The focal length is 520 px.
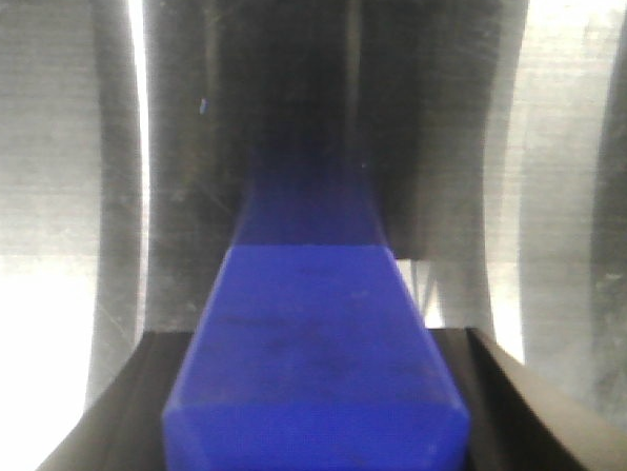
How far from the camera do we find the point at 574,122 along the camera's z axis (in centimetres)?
13.1

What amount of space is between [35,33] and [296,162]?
0.067m

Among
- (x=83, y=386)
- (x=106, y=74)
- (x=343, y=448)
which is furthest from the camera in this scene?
(x=83, y=386)

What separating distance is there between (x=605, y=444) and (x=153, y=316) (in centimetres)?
11.1

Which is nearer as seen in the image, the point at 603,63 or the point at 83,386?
the point at 603,63

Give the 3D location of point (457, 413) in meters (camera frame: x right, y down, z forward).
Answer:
(0.019, 0.024, 0.072)

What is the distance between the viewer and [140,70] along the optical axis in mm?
124

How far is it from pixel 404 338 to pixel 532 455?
0.024 m

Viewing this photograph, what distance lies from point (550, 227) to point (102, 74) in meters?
0.119

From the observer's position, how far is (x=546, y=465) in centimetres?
7.0

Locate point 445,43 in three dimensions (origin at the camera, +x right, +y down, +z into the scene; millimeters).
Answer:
(32, -46, 124)

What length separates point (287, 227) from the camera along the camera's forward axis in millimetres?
137

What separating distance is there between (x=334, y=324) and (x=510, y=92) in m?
0.075

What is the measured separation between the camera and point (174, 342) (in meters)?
0.100

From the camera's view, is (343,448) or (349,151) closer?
(343,448)

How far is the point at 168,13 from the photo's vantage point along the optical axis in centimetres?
12.0

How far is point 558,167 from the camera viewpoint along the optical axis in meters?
0.134

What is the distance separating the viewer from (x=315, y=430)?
7.6 cm

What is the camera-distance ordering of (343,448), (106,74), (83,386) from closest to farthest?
(343,448) → (106,74) → (83,386)

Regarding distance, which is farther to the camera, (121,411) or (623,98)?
(623,98)

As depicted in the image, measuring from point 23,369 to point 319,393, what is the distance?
110 mm

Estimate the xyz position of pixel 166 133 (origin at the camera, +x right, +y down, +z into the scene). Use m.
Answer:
(-0.036, -0.025, 0.128)

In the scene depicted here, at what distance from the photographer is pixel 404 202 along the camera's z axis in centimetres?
13.6
